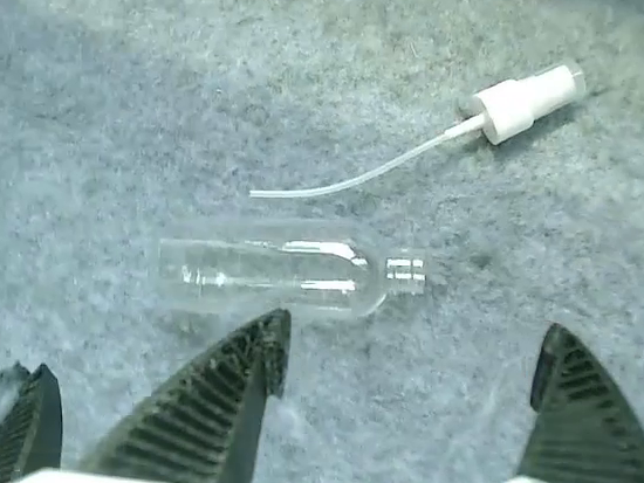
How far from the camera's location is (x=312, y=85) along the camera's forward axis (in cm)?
25.6

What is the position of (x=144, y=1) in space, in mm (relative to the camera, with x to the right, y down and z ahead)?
(-96, -130, 285)

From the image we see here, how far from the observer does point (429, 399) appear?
0.225m

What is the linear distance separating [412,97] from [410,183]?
0.041 meters

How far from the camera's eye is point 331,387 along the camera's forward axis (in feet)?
0.775

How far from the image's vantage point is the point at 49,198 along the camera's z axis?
0.937 ft

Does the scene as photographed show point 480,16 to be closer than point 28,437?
No

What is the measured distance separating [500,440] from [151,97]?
0.233m

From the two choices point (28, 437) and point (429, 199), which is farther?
point (429, 199)

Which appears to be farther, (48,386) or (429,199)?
(429,199)

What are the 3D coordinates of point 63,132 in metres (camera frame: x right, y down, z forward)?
(-0.139, -0.059, 0.288)

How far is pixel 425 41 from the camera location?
245mm

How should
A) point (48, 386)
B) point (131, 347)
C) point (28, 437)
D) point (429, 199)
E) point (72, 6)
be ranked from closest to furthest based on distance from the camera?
point (28, 437) → point (48, 386) → point (429, 199) → point (131, 347) → point (72, 6)

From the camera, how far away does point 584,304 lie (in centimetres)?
21.5

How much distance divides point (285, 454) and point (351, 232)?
0.103 meters

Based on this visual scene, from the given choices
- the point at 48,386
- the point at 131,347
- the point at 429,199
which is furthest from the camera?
the point at 131,347

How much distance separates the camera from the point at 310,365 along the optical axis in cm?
24.0

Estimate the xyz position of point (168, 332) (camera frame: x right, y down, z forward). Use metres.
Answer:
(-0.074, 0.044, 0.259)

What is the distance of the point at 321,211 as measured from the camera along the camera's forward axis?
0.247 metres

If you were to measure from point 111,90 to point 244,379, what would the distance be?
231 millimetres

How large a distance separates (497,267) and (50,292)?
0.728 ft

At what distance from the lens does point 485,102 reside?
0.216m

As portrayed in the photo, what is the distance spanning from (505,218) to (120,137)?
0.198 metres
